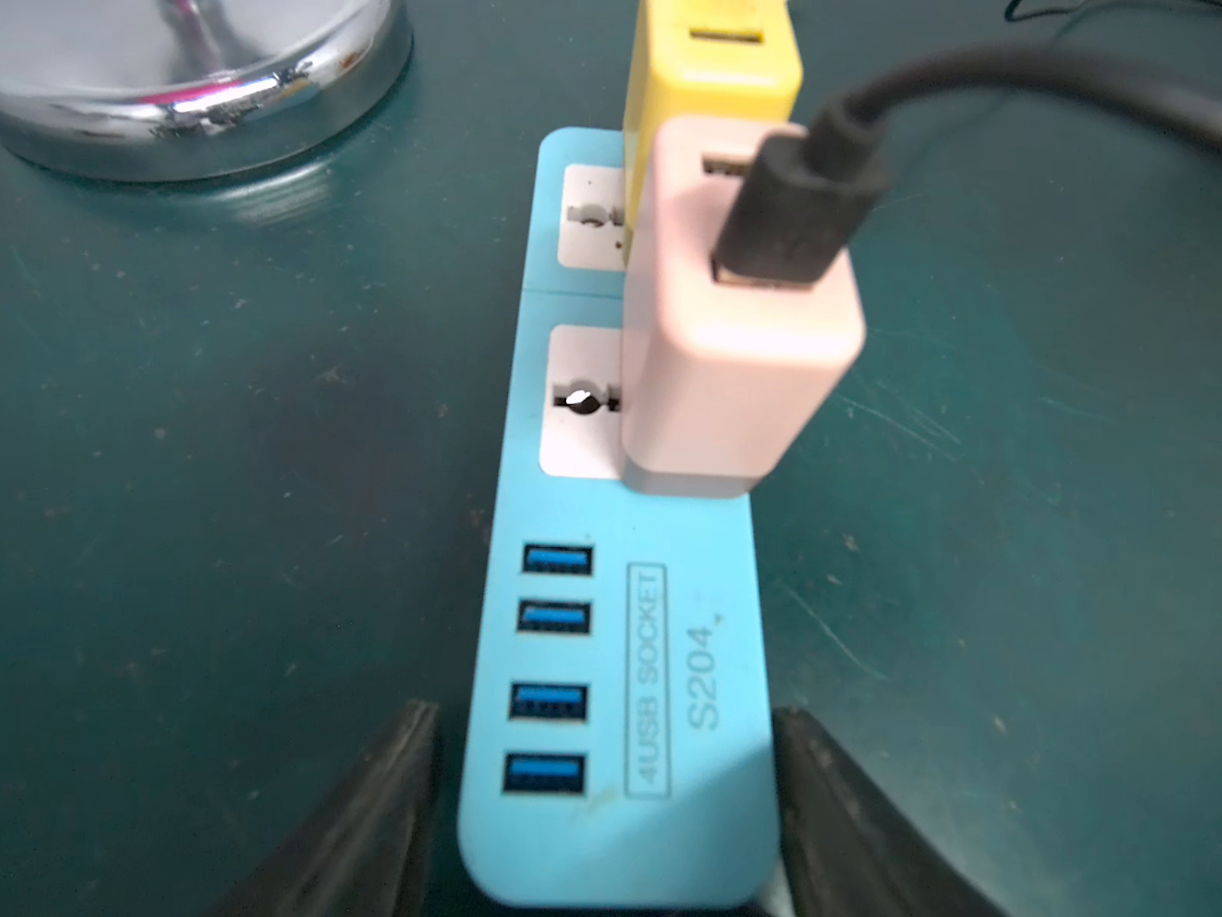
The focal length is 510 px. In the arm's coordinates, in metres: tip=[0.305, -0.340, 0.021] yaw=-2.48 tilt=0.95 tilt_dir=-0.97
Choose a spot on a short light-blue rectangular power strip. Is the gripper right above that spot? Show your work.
Short light-blue rectangular power strip: pixel (621, 775)
Going straight down, the gripper lands at: (607, 739)
Gap right in the image ~ 0.001 m
Gap up in the image ~ -0.004 m
Image right, in the arm's axes = (cos(yaw), sin(yaw)) = (cos(-2.48), sin(-2.48)) = (-0.789, -0.614)
Image up, in the arm's axes = (-sin(yaw), cos(yaw)) = (0.614, -0.789)
Move = gap right * image right + gap up * image up = 0.001 * (-0.789, -0.614) + (-0.004) * (0.614, -0.789) = (-0.003, 0.003) m
Goal = tip + move = (0.305, -0.340) + (-0.003, 0.003) = (0.302, -0.337) m
Length of the move = sqrt((-0.003)**2 + 0.003**2) = 0.004 m
Lined up (within 0.02 m)? 0.004 < 0.02, so yes
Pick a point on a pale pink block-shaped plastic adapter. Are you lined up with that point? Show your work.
Pale pink block-shaped plastic adapter: pixel (738, 358)
Going straight down, the gripper lands at: (607, 739)
Gap right in the image ~ 0.012 m
Gap up in the image ~ 0.039 m
Image right, in the arm's axes = (cos(yaw), sin(yaw)) = (cos(-2.48), sin(-2.48)) = (-0.789, -0.614)
Image up, in the arm's axes = (-sin(yaw), cos(yaw)) = (0.614, -0.789)
Move = gap right * image right + gap up * image up = 0.012 * (-0.789, -0.614) + 0.039 * (0.614, -0.789) = (0.014, -0.038) m
Goal = tip + move = (0.305, -0.340) + (0.014, -0.038) = (0.319, -0.378) m
Length of the move = sqrt(0.014**2 + (-0.038)**2) = 0.040 m
Lined up (within 0.02 m)? 0.040 >= 0.02, so no
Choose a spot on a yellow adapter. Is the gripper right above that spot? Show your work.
Yellow adapter: pixel (717, 62)
Going straight down, the gripper lands at: (607, 739)
Gap right in the image ~ 0.013 m
Gap up in the image ~ 0.092 m
Image right, in the arm's axes = (cos(yaw), sin(yaw)) = (cos(-2.48), sin(-2.48)) = (-0.789, -0.614)
Image up, in the arm's axes = (-sin(yaw), cos(yaw)) = (0.614, -0.789)
Move = gap right * image right + gap up * image up = 0.013 * (-0.789, -0.614) + 0.092 * (0.614, -0.789) = (0.046, -0.081) m
Goal = tip + move = (0.305, -0.340) + (0.046, -0.081) = (0.351, -0.421) m
Length of the move = sqrt(0.046**2 + (-0.081)**2) = 0.093 m
Lined up (within 0.02 m)? 0.093 >= 0.02, so no
